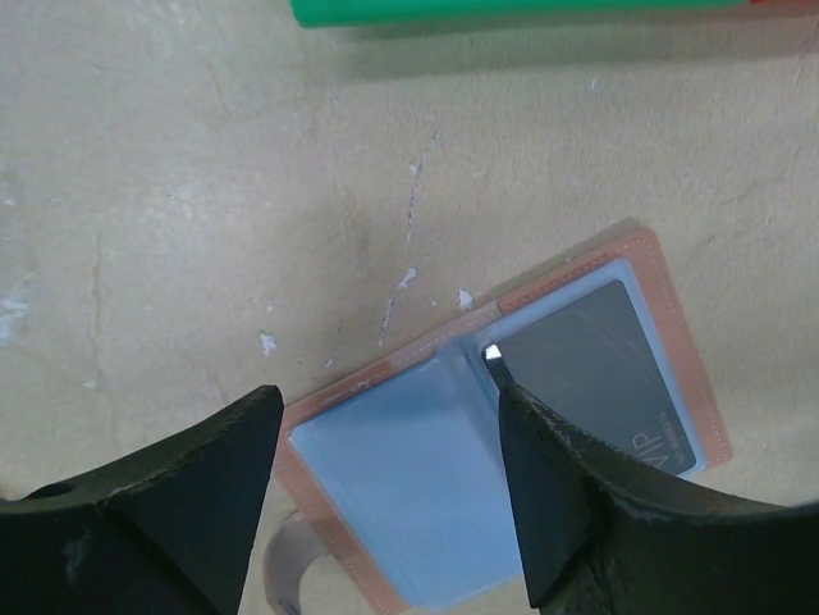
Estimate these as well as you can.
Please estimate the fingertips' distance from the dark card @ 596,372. 7.8 centimetres.
